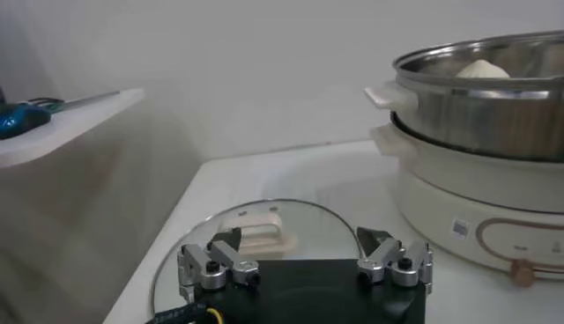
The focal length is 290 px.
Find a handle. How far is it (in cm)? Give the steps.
Position in the image: (392, 98)
Opposite edges: (367, 96), (416, 96)
Apparent size = 416 - 367 = 49 px
Real size ≈ 5.8 cm
Depth = focal length · real size / apparent size = 290 · 5.8 / 49 = 34.3 cm
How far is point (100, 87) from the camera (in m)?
0.662
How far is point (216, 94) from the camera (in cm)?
66.8
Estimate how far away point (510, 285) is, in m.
0.309
